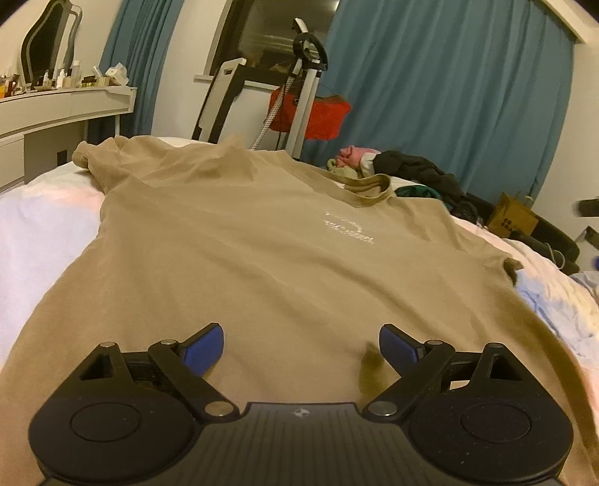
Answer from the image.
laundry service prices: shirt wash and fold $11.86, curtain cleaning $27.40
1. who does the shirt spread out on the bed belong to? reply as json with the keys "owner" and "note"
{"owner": null, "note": "can't tell who owns the shirt from a photo"}
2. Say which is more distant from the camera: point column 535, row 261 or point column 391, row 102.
Point column 391, row 102.
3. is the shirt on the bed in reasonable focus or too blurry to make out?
reasonably in focus
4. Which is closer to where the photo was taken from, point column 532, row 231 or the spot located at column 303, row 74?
The spot located at column 303, row 74.
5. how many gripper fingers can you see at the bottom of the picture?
two
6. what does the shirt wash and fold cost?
$11.86
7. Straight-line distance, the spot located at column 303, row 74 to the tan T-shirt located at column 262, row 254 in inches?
~37.6 inches.
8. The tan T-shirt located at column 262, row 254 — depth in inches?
~8.7 inches.
